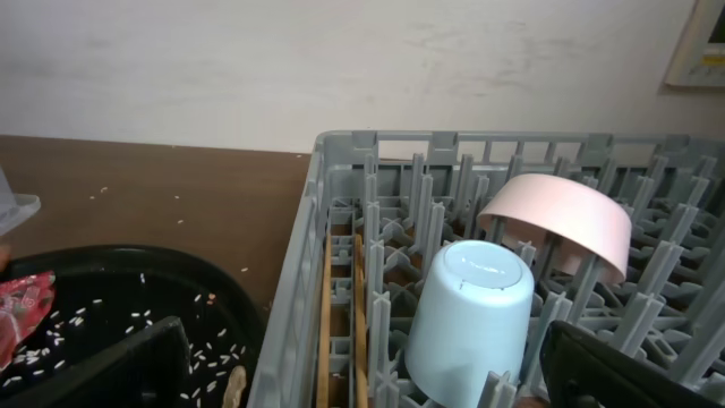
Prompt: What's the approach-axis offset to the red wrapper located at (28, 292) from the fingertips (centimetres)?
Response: 19.1 cm

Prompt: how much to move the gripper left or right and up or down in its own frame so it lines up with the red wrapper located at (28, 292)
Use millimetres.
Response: left by 299 mm, then down by 139 mm

